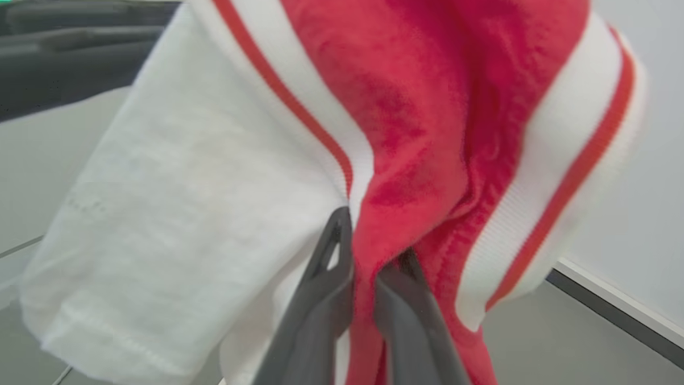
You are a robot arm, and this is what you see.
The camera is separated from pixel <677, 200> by 50.4 cm.
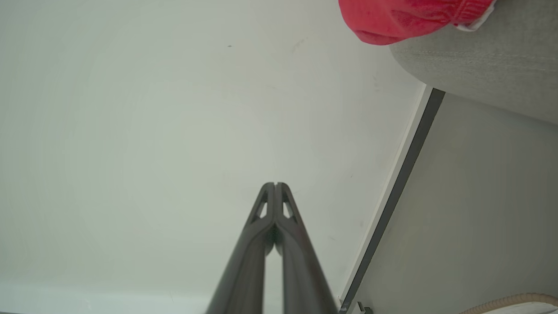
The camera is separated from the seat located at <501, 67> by 17.8 cm.
